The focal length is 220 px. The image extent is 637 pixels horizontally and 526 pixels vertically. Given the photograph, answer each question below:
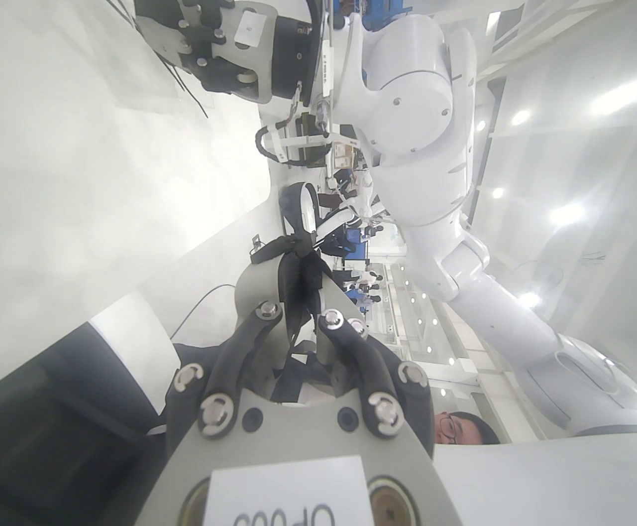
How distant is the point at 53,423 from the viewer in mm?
423

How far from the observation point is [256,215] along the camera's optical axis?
1913mm

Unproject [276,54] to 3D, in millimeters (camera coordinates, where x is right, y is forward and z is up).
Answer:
(-25, 188, 175)

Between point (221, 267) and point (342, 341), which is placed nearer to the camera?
point (342, 341)

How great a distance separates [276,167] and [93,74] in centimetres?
227.3

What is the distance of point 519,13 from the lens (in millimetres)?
3790

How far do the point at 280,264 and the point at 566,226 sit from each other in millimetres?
5604

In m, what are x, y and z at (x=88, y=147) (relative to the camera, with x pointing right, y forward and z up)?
(-0.182, 0.186, 0.095)

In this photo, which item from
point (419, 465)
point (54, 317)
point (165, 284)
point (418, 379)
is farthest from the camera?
point (165, 284)

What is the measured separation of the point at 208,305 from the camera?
1349 millimetres

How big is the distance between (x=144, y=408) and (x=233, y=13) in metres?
0.76

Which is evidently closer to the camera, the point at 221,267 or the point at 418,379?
the point at 418,379

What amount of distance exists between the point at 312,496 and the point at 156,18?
1.036ft

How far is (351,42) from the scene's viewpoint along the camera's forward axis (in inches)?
7.04

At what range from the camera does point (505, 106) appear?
4434 mm

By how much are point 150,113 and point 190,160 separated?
0.208ft

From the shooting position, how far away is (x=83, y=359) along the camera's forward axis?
45.8 centimetres

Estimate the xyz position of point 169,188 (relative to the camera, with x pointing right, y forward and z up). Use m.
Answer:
(-0.163, 0.264, 0.087)

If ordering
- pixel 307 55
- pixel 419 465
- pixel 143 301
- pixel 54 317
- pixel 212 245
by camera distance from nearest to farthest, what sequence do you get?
pixel 419 465
pixel 54 317
pixel 307 55
pixel 143 301
pixel 212 245

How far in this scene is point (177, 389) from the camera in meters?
0.07

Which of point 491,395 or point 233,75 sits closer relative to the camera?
point 233,75

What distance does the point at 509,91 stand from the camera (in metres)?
4.33

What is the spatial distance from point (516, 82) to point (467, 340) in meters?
5.21
